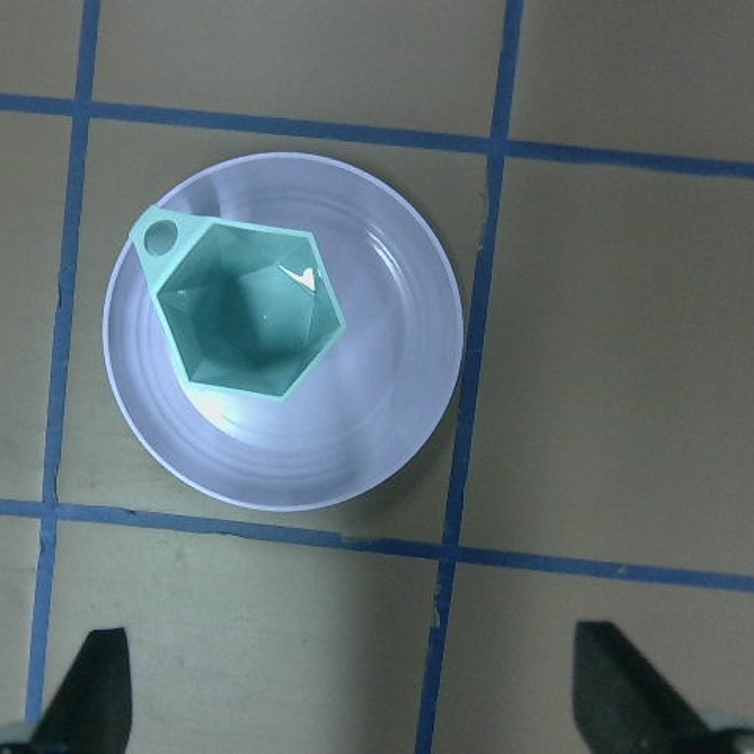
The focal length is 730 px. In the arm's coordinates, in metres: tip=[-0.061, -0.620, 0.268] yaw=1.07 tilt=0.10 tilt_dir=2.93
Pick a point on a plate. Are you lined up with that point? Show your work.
Plate: pixel (308, 451)
Spot straight below the gripper: (328, 469)
Gap right in the picture ≈ -0.012 m
Gap up in the picture ≈ 0.011 m
Picture right, in the arm's axes = (cos(yaw), sin(yaw)) = (cos(1.07), sin(1.07)) = (0.480, 0.877)
Picture up, in the arm's axes = (-sin(yaw), cos(yaw)) = (-0.877, 0.480)
Move = gap right × picture right + gap up × picture up = -0.012 × (0.480, 0.877) + 0.011 × (-0.877, 0.480) = (-0.015, -0.005) m
Goal = tip + move = (-0.061, -0.620) + (-0.015, -0.005) = (-0.076, -0.625) m
Length of the move = √((-0.015)² + (-0.005)²) = 0.016 m
Lined up (within 0.02 m)? 0.016 < 0.02, so yes
